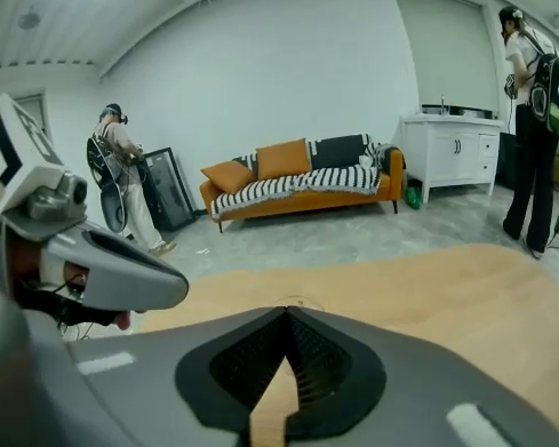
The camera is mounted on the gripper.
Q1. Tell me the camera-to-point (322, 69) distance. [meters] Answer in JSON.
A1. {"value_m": 1.30}

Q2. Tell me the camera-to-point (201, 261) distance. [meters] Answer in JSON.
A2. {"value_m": 1.34}

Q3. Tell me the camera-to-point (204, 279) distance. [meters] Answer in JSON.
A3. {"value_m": 0.44}

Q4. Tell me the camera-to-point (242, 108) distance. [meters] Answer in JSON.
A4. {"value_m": 1.63}

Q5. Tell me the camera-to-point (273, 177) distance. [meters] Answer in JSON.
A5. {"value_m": 1.63}

